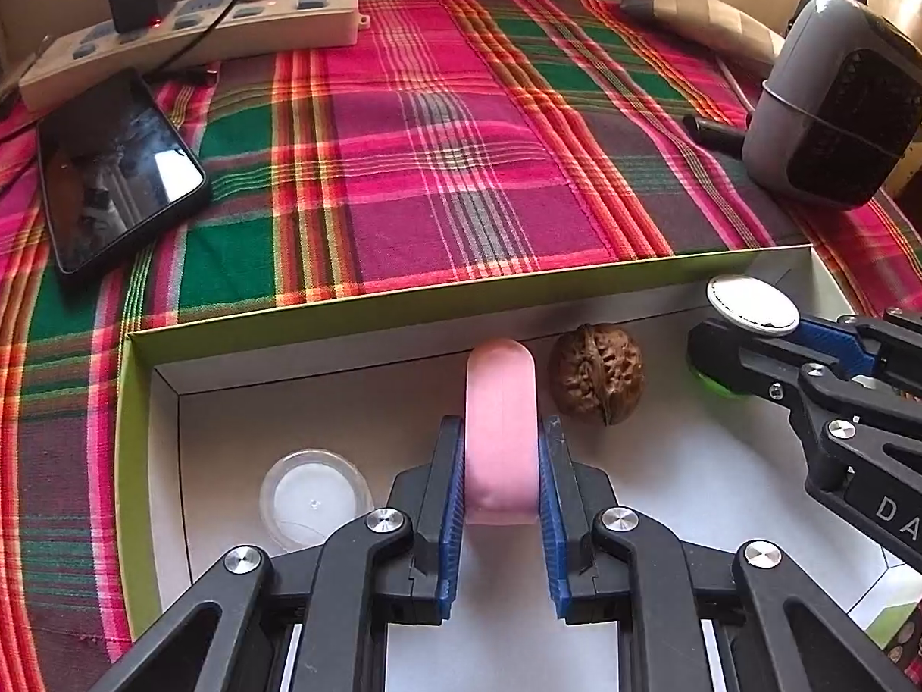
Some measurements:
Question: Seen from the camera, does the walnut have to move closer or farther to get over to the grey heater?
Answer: Farther.

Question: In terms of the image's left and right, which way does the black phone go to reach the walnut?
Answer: Right.

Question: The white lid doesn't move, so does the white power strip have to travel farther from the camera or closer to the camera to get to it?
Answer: Closer.

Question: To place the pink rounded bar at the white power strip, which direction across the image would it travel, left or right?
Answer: Left.

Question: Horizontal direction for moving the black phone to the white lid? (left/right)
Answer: Right.

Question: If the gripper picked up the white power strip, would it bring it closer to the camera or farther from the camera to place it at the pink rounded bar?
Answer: Closer.

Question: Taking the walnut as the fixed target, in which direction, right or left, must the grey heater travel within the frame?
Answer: Left.

